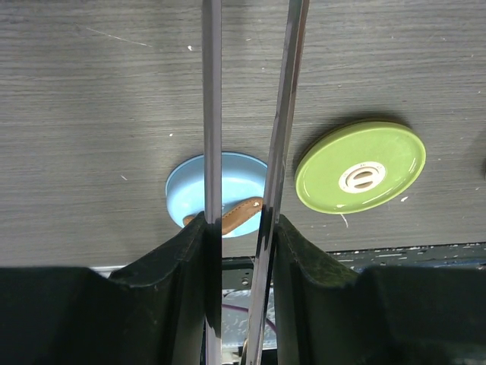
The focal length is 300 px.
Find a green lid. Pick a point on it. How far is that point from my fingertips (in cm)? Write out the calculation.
Where the fingertips would meet: at (238, 217), depth ≈ 14.9 cm
Green lid: at (363, 163), depth ≈ 26.4 cm
Ahead = object depth - fingertip depth = 26.4 - 14.9 = 11.5 cm
Right of the fingertips ≈ 10.9 cm
Down from the fingertips ≈ -3.5 cm
Straight-line distance = sqrt(ahead^2 + right^2 + down^2) = sqrt(11.5^2 + 10.9^2 + (-3.5)^2) = 16.2 cm
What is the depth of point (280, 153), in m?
0.122
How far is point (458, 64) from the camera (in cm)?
20.7
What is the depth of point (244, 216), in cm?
27.5
